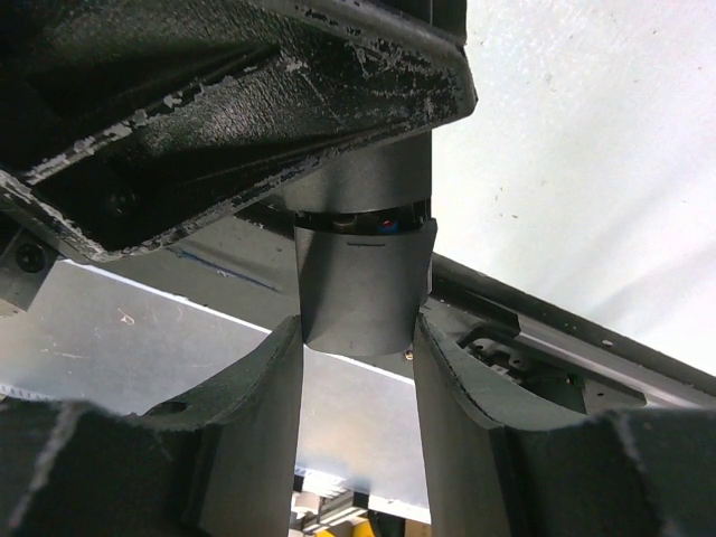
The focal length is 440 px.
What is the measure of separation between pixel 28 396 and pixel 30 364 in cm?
11.8

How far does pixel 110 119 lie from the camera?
7.2 centimetres

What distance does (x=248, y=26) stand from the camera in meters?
0.067

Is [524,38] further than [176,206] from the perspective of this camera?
Yes

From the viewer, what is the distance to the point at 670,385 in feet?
1.329

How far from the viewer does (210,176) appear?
0.085 metres

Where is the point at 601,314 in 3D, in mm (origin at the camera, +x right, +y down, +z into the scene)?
(198, 36, 360)

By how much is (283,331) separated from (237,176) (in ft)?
0.159

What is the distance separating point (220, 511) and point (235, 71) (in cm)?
6.8

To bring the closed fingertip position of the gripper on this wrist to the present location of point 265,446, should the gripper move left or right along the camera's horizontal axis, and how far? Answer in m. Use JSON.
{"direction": "left", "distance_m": 0.017}

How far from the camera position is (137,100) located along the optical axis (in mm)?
71

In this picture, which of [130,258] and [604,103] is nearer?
[604,103]

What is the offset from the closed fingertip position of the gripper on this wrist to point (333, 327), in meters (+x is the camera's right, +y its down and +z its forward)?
(-0.008, 0.000, -0.014)

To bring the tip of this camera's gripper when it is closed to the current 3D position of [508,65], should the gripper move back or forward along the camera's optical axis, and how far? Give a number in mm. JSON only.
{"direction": "forward", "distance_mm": 77}

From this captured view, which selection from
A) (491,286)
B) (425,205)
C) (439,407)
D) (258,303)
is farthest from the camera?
(258,303)

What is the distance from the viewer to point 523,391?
0.275 ft

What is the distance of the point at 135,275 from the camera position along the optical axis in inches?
15.01

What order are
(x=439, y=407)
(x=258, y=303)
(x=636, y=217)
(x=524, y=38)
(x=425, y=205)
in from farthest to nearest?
(x=258, y=303) → (x=636, y=217) → (x=524, y=38) → (x=425, y=205) → (x=439, y=407)

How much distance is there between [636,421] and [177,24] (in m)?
0.078

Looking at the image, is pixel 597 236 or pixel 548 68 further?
pixel 597 236

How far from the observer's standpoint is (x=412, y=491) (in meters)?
0.739

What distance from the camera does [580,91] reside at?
23.1 centimetres

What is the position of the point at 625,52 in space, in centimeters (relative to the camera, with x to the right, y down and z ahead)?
(13.1, -10.9, 21.5)

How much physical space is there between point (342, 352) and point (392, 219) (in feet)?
0.157

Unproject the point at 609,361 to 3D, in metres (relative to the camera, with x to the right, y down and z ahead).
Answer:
(0.220, 0.080, 0.387)

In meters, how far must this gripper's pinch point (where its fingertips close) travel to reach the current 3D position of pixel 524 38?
0.170

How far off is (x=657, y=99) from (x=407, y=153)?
0.201 m
